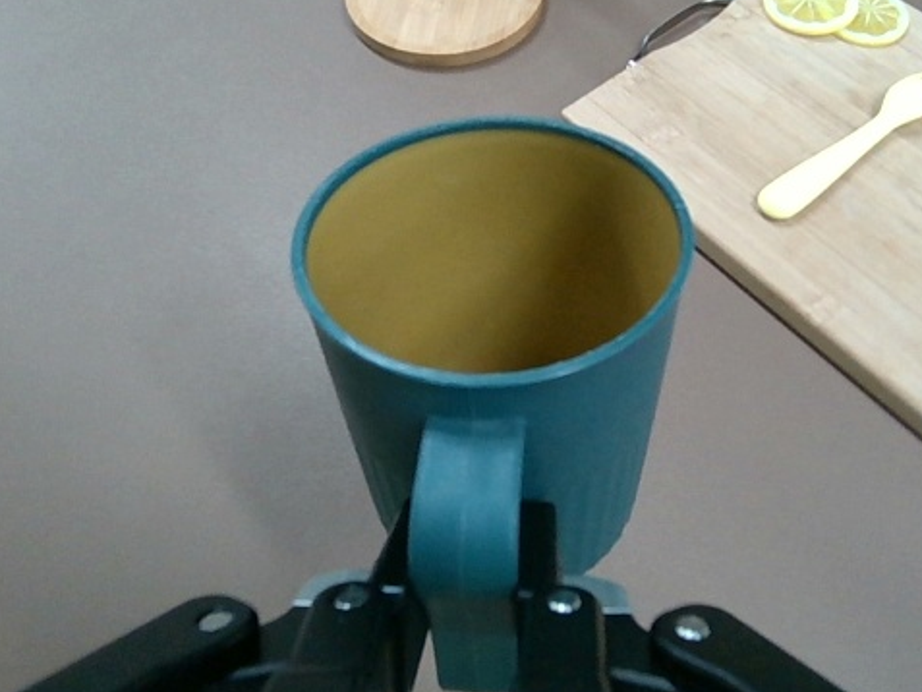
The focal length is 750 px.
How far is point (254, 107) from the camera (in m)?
0.472
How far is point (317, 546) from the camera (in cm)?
33.4
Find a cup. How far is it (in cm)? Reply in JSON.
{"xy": [489, 267], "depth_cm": 20.6}
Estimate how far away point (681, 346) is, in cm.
38.2
